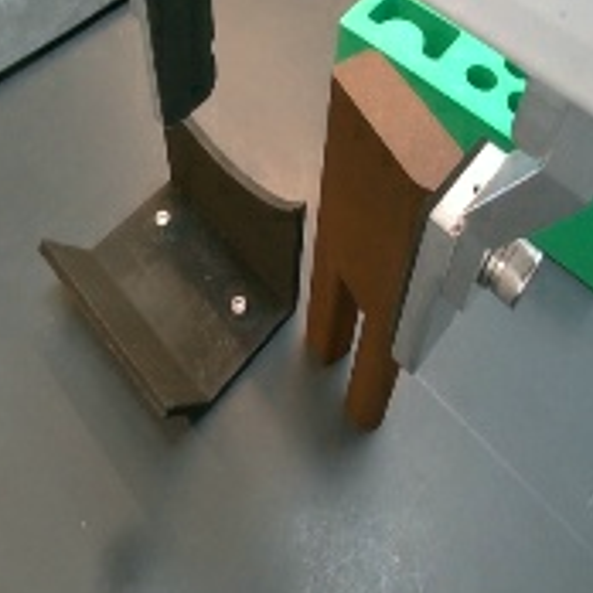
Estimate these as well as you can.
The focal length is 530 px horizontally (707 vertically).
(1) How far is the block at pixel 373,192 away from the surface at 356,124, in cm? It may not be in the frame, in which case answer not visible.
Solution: Straight line: 2.2 centimeters.
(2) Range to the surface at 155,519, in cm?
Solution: Its depth is about 27.9 centimeters.
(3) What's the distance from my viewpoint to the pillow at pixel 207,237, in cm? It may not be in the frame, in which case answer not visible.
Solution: not visible
